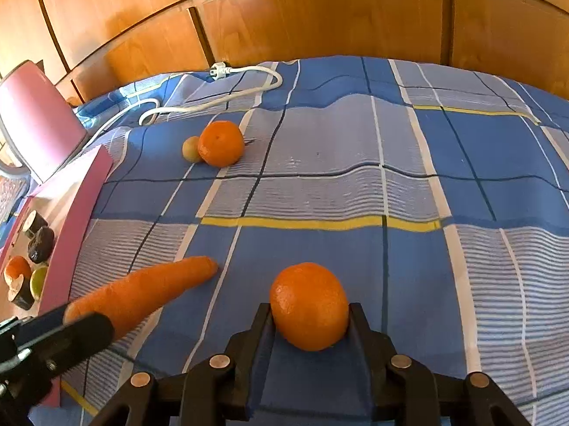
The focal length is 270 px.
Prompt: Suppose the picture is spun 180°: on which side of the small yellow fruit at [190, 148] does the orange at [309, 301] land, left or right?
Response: Left.

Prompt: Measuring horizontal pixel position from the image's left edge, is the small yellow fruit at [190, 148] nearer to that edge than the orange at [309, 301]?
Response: Yes.

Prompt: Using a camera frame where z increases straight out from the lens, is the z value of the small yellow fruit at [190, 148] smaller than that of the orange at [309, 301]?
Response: No.

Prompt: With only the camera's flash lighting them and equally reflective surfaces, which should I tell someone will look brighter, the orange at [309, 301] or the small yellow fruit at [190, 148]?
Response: The orange.

